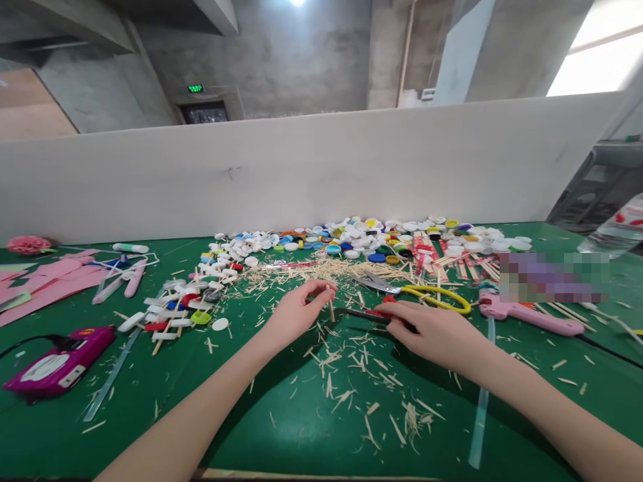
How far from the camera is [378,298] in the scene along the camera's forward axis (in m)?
0.396

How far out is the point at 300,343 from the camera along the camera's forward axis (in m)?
0.311

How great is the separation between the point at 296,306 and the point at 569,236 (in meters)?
0.779

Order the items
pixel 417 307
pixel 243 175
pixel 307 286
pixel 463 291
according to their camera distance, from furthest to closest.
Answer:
pixel 243 175, pixel 463 291, pixel 307 286, pixel 417 307

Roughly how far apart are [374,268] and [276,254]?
0.257 metres

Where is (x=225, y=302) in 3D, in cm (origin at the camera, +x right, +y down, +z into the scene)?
(-18.7, 15.9, 39.6)

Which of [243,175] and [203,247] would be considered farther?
[203,247]

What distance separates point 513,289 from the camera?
0.690 meters

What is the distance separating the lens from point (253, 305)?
38.8 cm

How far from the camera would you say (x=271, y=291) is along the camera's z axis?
42.5 cm

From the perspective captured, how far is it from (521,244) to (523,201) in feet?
0.705

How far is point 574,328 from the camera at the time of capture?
31.1 centimetres

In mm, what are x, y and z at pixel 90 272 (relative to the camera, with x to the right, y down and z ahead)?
(-601, 110, 508)

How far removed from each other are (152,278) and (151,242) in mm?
257

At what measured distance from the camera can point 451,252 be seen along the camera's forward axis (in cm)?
51.7

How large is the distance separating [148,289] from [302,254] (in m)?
0.369

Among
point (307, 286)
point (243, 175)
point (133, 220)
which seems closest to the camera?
point (307, 286)

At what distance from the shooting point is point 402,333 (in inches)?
10.12

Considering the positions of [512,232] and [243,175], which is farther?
[512,232]

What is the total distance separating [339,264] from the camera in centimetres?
50.2

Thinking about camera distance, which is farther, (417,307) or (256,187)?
(256,187)

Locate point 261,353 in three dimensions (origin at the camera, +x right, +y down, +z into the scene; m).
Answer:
(-0.070, 0.172, 0.238)

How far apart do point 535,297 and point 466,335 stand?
23.63 inches
